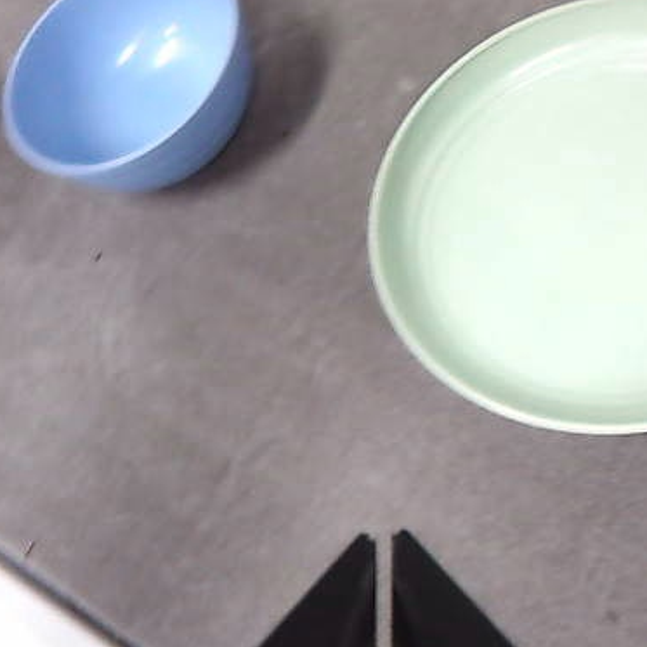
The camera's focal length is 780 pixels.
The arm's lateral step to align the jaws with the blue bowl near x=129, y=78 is 14.5 centimeters to the left.
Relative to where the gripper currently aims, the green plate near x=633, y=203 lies 10.8 centimeters to the right and 1.7 centimeters up.
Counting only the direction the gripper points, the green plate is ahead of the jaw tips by 23.4 centimeters.
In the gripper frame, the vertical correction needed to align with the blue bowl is 6.5 centimeters up.
